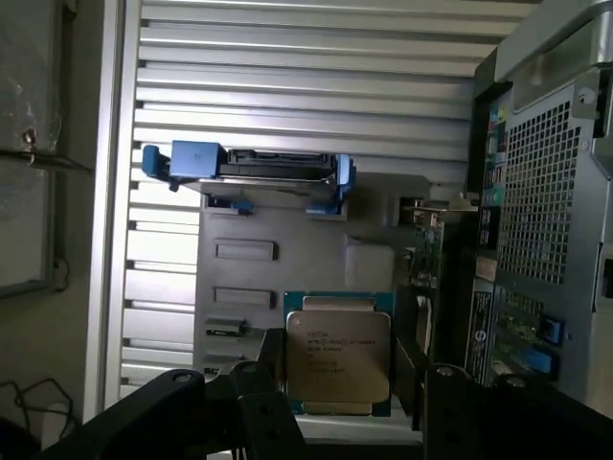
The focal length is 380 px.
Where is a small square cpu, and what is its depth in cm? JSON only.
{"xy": [339, 331], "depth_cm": 13.7}
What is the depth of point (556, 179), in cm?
22.8
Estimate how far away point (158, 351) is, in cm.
37.9
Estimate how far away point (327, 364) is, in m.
0.137
